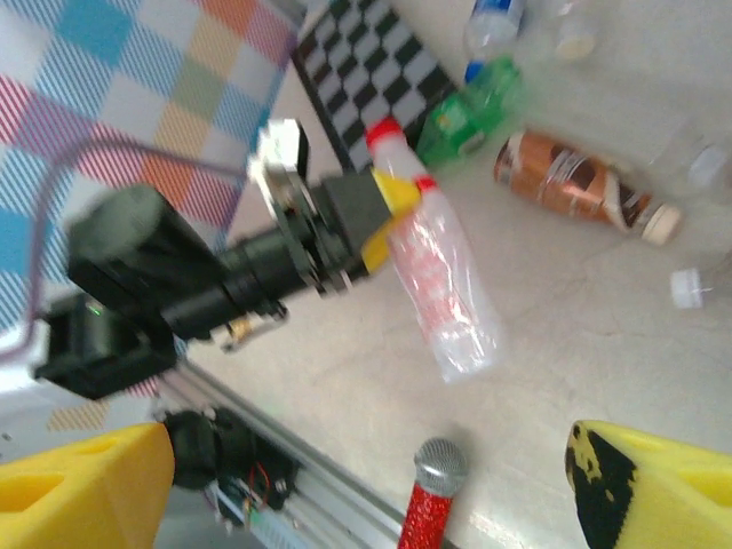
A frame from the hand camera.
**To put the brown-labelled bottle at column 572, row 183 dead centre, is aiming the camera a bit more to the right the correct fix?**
yes

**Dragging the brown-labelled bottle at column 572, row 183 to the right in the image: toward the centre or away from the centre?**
away from the centre

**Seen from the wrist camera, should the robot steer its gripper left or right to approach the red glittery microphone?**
right

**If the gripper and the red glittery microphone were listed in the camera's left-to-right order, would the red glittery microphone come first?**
no

